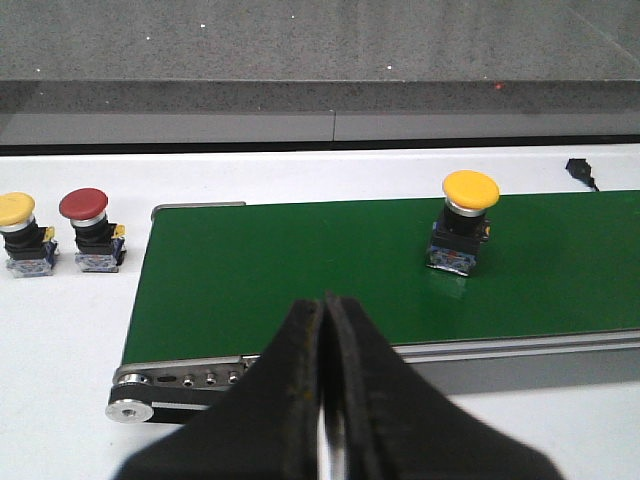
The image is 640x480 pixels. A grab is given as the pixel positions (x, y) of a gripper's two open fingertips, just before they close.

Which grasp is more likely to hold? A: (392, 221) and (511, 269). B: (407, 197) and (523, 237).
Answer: B

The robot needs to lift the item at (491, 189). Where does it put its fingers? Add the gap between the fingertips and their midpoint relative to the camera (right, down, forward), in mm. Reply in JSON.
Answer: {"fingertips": [[421, 210], [505, 228]], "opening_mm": 61, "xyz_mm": [104, 1, 360]}

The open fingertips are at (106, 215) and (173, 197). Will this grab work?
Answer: No

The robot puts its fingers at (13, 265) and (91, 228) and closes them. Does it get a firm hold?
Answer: No

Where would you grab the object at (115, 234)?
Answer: [[56, 240], [128, 217]]

